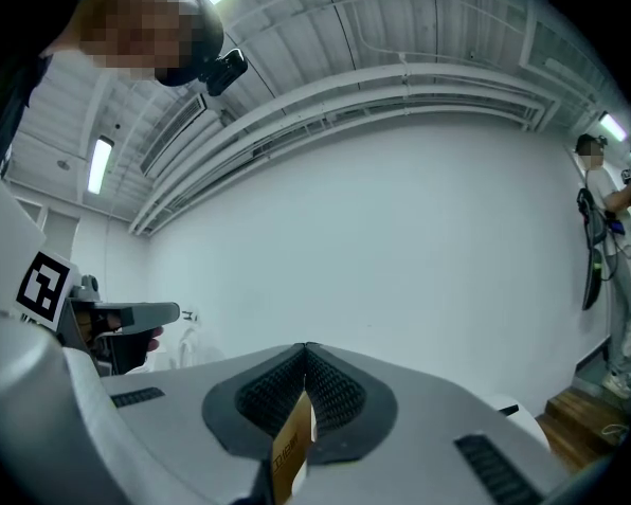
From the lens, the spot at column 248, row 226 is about 141.3 centimetres away.
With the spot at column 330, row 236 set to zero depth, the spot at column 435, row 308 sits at -33.5 centimetres.
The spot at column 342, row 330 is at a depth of 91.8 centimetres.
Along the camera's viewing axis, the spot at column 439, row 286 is 80.0 centimetres out.
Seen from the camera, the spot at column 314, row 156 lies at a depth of 136.8 centimetres.
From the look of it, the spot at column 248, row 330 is 113.3 centimetres from the camera.
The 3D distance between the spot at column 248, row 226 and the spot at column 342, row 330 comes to 119.5 centimetres.
